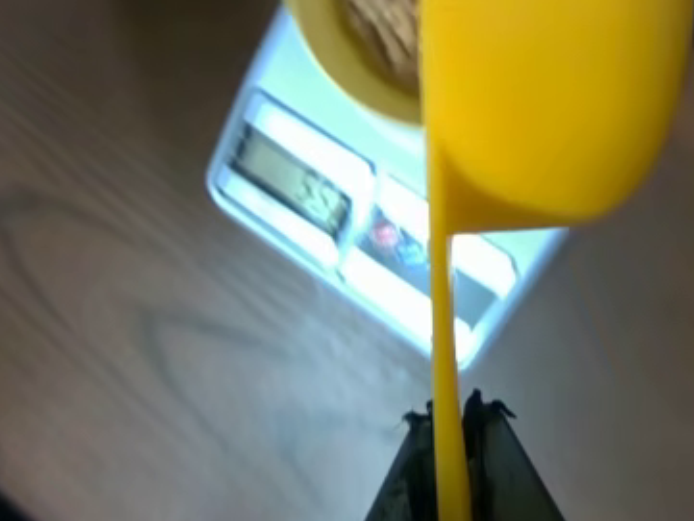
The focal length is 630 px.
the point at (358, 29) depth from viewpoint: 0.219 m
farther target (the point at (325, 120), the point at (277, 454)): the point at (277, 454)
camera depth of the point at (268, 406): 0.341 m
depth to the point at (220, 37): 0.313 m
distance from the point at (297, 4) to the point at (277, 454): 0.233 m
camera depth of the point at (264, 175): 0.298 m
